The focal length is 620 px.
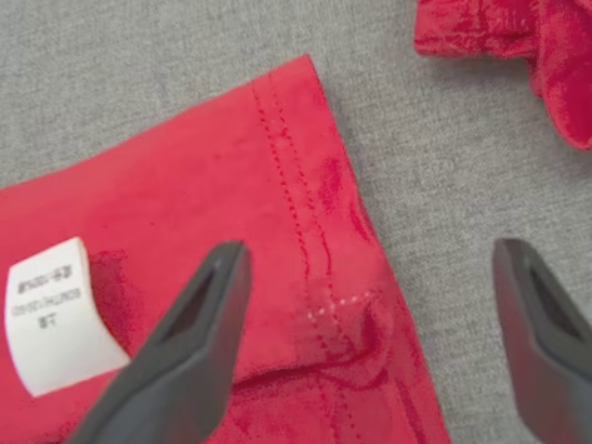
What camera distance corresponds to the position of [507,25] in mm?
147

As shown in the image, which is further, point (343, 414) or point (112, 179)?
point (112, 179)

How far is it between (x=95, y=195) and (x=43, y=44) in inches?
3.90

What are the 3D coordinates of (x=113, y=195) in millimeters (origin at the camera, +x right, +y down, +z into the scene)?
(-45, -7, 159)

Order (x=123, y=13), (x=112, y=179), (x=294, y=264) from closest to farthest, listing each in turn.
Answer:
(x=294, y=264) → (x=112, y=179) → (x=123, y=13)

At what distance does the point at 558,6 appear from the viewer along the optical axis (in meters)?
0.134

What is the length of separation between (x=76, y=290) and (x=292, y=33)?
105mm

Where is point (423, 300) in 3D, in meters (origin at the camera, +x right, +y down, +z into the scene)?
(0.032, 0.020, 0.153)

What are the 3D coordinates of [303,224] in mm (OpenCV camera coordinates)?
(2, 0, 144)

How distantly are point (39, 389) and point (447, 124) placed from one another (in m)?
0.122

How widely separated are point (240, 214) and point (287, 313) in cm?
2.8

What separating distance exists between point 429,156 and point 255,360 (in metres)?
0.072

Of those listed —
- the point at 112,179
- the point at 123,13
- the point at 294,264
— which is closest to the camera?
the point at 294,264

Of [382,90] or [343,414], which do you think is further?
[382,90]

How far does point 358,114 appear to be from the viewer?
0.582 feet

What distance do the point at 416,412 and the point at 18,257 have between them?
0.104m

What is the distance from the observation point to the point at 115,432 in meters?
0.073

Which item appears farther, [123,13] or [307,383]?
[123,13]

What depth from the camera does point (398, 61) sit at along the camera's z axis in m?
0.180

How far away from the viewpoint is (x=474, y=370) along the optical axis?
5.70 inches

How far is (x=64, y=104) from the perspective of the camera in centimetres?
21.3

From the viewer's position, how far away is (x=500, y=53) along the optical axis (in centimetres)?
15.1

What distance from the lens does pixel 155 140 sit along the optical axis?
0.550 ft
